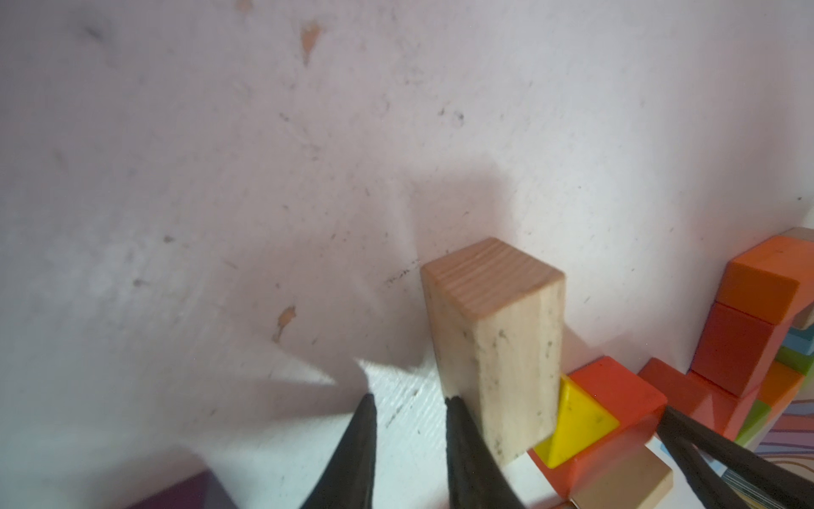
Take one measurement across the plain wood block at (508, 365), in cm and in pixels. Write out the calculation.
Physical span: about 6.5 cm
Edge pixels: (486, 239), (524, 452)
Apparent span = sqrt((524 - 486)^2 + (452 - 239)^2) = 216 px
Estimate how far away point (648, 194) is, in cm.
11.8
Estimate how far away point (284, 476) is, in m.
0.095
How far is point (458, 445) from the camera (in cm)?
7.4
